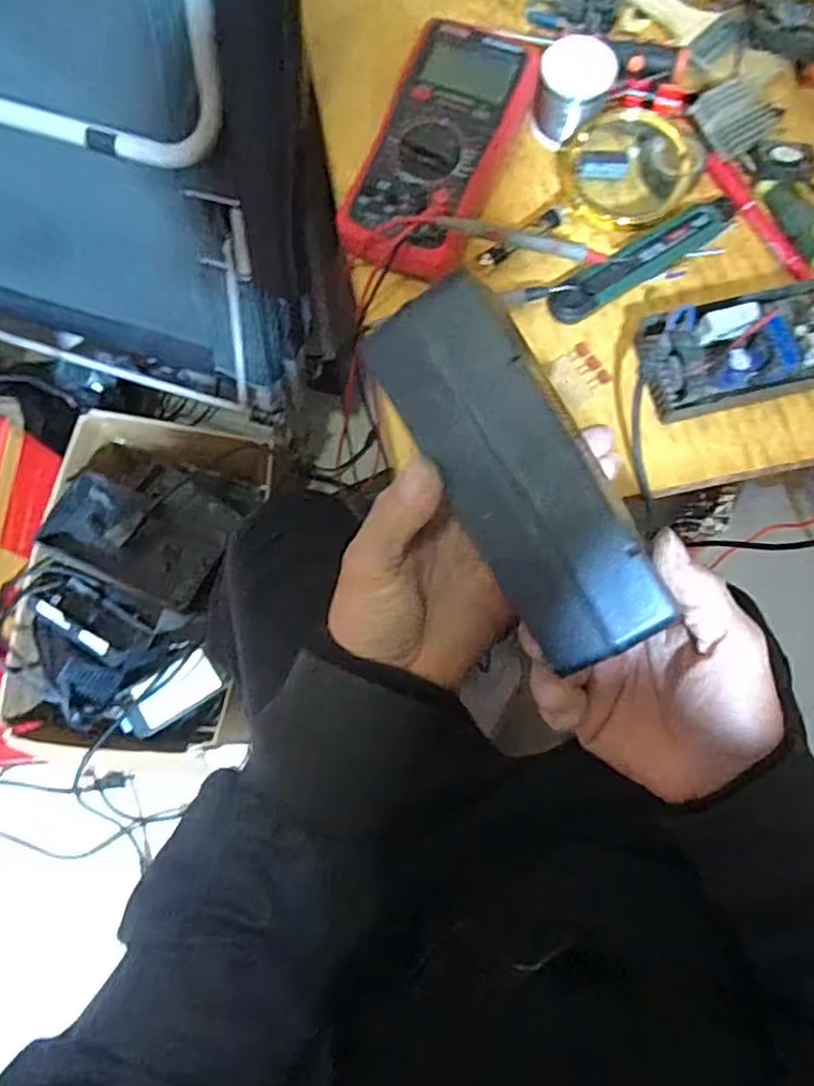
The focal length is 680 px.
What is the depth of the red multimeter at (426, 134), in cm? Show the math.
Edges: (496, 33), (389, 269)
Physical size across the line of sight ≈ 18.5 cm
Apparent size = √((496 − 389)² + (269 − 33)²) = 259 px
Distance from the camera = focal length × physical size ÷ apparent size = 680 × 18.5 ÷ 259 = 48.6 cm
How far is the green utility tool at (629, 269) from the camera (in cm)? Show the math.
Edges: (550, 311), (733, 208)
Physical size across the line of sight ≈ 15.2 cm
Apparent size = √((733 − 550)² + (311 − 208)²) = 210 px
Distance from the camera = focal length × physical size ÷ apparent size = 680 × 15.2 ÷ 210 = 49.2 cm
